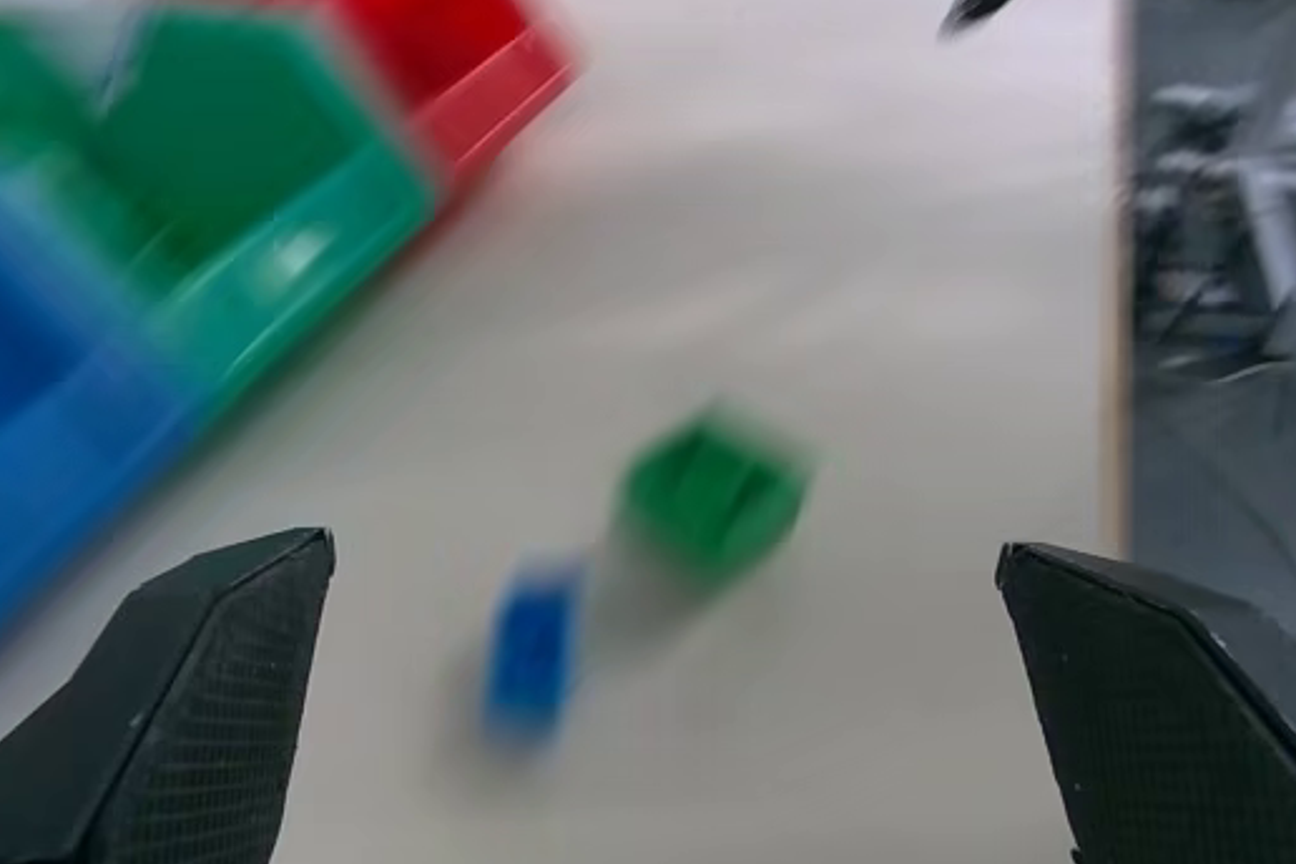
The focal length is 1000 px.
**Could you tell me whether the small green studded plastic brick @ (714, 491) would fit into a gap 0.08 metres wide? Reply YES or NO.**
YES

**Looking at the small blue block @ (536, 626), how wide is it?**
About 0.015 metres, judging by the image.

